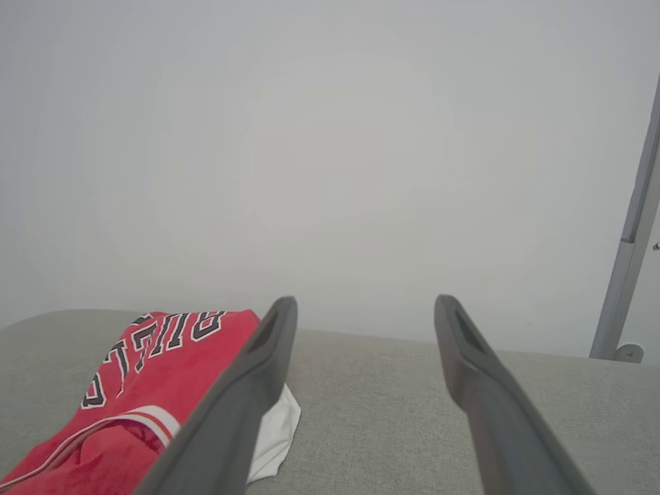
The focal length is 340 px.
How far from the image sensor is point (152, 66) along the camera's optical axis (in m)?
0.539

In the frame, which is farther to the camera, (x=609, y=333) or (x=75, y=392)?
(x=609, y=333)

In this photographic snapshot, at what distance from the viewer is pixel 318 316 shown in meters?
0.619

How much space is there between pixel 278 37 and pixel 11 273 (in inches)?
32.01

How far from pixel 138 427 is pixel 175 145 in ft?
1.521

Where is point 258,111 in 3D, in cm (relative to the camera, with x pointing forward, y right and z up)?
(52.1, -10.8, 20.8)

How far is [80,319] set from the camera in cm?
57.8

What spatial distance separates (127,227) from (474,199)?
2.061 ft

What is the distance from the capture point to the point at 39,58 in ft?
1.937

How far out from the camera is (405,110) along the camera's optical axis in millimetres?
463

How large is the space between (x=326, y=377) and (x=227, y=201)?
0.353m

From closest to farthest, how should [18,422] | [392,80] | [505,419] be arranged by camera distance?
[505,419] < [18,422] < [392,80]

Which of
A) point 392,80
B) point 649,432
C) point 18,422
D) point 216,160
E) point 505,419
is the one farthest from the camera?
point 216,160

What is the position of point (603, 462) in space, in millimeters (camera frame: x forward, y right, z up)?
(251, 224, -177)

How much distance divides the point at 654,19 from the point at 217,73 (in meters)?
0.581

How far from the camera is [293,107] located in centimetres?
50.5

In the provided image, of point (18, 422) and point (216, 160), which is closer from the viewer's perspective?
point (18, 422)

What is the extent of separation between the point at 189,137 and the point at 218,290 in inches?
10.97

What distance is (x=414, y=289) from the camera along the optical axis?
0.548m

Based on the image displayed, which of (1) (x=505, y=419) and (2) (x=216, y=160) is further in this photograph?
(2) (x=216, y=160)

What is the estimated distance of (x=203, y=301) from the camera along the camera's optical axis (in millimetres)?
683

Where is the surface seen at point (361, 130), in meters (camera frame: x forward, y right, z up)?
(0.489, 0.047, 0.170)

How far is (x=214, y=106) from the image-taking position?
0.537 m
